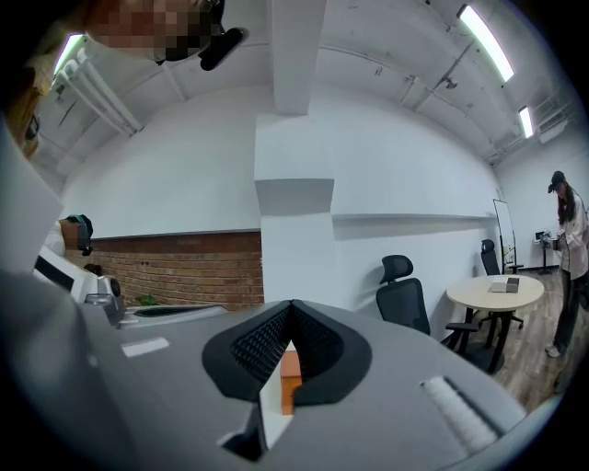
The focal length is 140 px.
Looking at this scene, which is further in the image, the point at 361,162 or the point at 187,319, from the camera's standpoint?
the point at 361,162

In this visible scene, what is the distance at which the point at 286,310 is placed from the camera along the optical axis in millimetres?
101

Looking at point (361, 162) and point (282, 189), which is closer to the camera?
point (282, 189)

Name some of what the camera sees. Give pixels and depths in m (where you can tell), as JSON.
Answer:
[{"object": "orange box", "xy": [290, 376]}, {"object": "black office chair", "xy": [401, 294], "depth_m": 0.784}]

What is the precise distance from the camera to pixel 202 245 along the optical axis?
907mm

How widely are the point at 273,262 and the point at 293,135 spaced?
735 mm

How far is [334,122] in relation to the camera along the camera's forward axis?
99.5cm

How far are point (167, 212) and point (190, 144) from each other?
62.3 centimetres

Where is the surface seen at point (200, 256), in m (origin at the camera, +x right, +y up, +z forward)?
(-0.688, -0.164, 0.895)

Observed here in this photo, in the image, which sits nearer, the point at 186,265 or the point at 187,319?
the point at 187,319

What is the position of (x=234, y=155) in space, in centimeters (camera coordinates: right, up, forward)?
(-44.4, 57.3, 89.9)

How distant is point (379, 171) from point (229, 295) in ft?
4.709

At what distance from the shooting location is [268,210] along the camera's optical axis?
0.761m

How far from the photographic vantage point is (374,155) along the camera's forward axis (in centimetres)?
95.6

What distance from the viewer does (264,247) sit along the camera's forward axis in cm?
75.0

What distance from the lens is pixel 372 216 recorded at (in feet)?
3.084

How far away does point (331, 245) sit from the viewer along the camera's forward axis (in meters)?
0.774

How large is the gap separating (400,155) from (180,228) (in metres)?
1.873
